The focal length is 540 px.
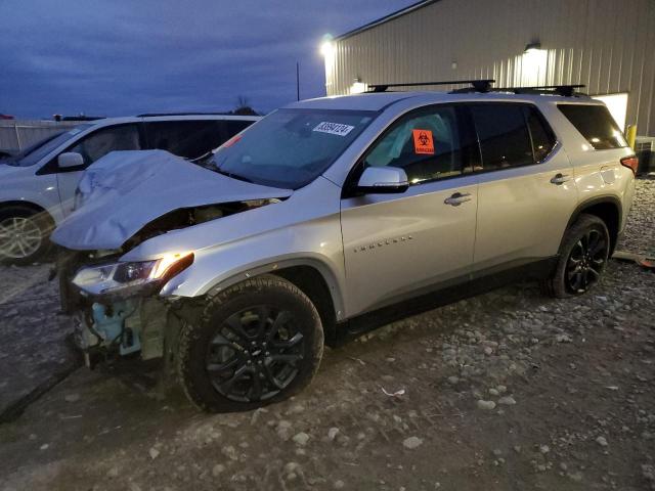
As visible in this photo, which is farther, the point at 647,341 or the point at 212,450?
the point at 647,341

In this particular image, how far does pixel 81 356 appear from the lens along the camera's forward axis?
2.97m

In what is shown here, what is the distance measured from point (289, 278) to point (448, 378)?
1.22 metres

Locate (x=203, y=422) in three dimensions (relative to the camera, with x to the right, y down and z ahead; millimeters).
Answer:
(-675, 964, 2934)

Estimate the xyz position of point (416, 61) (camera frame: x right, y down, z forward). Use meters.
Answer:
(3.07, -6.37, 18.72)

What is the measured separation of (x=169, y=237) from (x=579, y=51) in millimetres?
13693

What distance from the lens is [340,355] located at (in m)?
3.72

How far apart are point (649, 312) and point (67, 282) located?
4300mm

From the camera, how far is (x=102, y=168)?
4.19 metres

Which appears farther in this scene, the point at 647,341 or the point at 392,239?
the point at 647,341

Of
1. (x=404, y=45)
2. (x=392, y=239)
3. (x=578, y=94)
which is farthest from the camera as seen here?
(x=404, y=45)

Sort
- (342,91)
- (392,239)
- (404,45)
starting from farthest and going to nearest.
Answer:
(342,91) → (404,45) → (392,239)

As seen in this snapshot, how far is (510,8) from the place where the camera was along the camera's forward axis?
591 inches

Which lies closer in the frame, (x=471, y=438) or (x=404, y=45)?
(x=471, y=438)

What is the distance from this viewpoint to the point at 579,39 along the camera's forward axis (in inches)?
524

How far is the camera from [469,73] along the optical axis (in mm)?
16906

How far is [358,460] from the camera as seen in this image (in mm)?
2627

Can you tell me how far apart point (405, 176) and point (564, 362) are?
173 cm

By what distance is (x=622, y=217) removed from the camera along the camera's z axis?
4879 mm

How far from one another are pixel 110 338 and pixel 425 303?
1968 mm

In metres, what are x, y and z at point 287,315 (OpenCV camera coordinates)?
(-0.22, 0.38, 2.95)

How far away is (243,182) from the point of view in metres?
3.22

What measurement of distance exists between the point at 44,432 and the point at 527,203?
11.4ft
